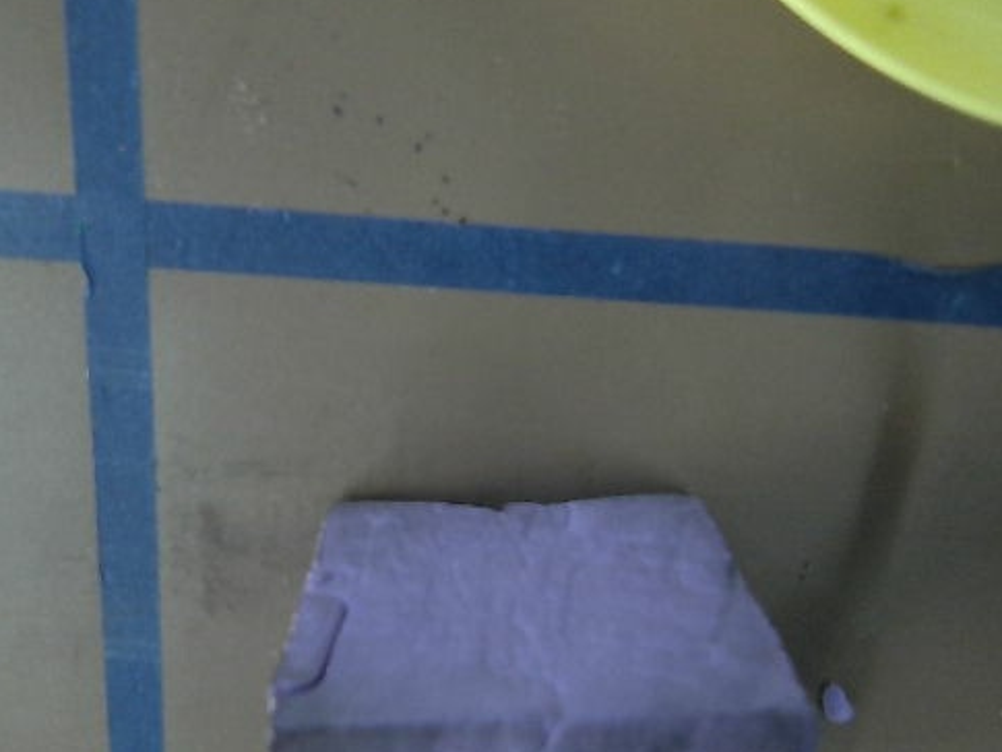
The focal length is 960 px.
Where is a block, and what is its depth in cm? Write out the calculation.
Pixel: (542, 728)
Opposite edges: (269, 718), (812, 718)
Span in pixels = 812 - 269 = 543 px
True span: about 6.3 cm
Distance = focal length * true span / span in pixels = 960 * 6.3 / 543 = 11.1 cm
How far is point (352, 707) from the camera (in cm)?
11.1
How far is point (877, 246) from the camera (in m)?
0.144
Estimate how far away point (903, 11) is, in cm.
11.8
